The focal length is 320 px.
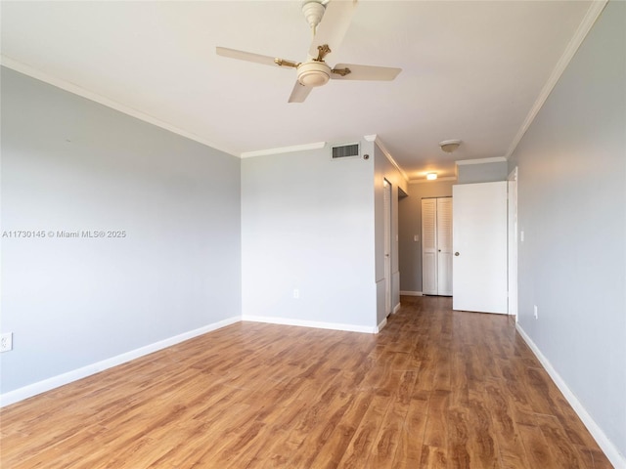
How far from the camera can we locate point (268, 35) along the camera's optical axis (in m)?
2.01

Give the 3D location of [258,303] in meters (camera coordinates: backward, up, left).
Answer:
(-4.65, -1.00, 0.78)

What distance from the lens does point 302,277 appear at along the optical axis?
4.37m

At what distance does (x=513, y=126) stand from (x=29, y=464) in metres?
4.83

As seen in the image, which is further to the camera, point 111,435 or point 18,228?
point 18,228

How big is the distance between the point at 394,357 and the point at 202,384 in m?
1.79

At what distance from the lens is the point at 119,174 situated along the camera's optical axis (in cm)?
305

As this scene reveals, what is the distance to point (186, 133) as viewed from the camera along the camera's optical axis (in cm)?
378

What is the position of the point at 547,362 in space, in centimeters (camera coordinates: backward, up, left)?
(-277, -111, -201)

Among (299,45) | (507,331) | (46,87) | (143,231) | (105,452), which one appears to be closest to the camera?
(105,452)

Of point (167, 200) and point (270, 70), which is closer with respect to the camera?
point (270, 70)

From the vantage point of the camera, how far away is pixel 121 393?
245 cm

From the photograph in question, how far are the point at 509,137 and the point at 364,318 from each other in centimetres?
288

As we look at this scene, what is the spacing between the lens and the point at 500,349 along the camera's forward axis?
335cm

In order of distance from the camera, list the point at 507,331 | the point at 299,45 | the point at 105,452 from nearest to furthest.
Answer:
the point at 105,452
the point at 299,45
the point at 507,331

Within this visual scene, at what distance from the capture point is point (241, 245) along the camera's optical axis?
15.6 feet

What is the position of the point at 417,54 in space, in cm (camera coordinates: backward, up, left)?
(-219, 123, -71)

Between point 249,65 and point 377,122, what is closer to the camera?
point 249,65

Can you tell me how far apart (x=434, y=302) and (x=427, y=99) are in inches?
163

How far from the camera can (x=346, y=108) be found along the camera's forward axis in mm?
3115

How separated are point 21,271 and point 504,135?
4.95 meters

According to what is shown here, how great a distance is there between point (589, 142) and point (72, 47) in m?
3.33

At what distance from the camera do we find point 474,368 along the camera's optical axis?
9.41 feet
